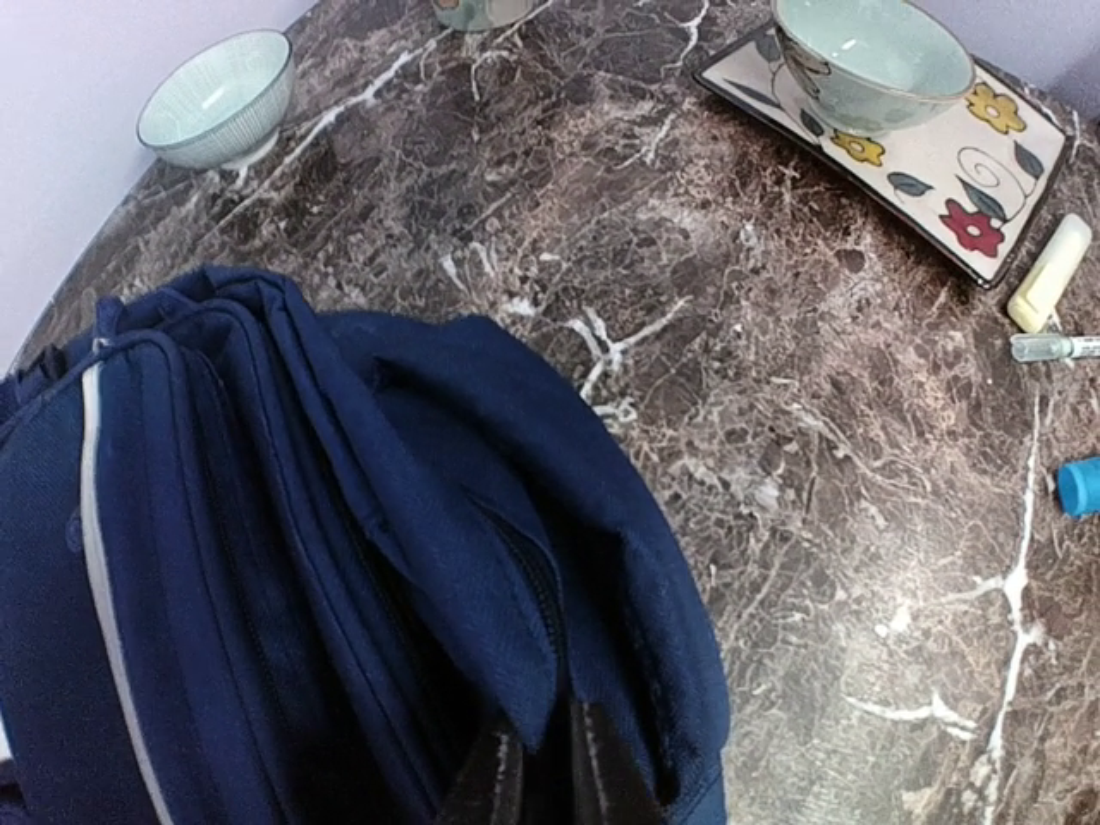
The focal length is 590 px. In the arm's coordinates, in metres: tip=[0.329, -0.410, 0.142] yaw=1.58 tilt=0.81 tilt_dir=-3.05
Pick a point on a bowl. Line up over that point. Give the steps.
Bowl: at (219, 107)
Going straight down, the gripper lands at: (549, 727)
Offset right in the image ≈ -0.220 m
Offset up in the image ≈ 0.329 m
Image right, in the arm's axes = (cos(yaw), sin(yaw)) = (cos(1.58), sin(1.58)) = (-0.009, 1.000)
Image up, in the arm's axes = (-sin(yaw), cos(yaw)) = (-1.000, -0.009)
Move = offset right · image right + offset up · image up = -0.220 · (-0.009, 1.000) + 0.329 · (-1.000, -0.009) = (-0.327, -0.223) m
Goal = tip + move = (0.329, -0.410) + (-0.327, -0.223) = (0.002, -0.633) m
Length of the move = √((-0.327)² + (-0.223)²) = 0.396 m
Lined up before the move (within 0.02 m)? 0.396 ≥ 0.02, so no
